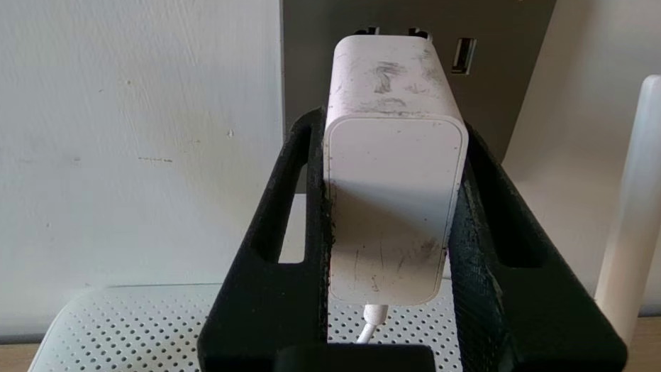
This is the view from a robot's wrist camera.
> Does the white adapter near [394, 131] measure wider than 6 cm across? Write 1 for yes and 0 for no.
0
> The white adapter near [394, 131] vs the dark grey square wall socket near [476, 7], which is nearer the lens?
the white adapter
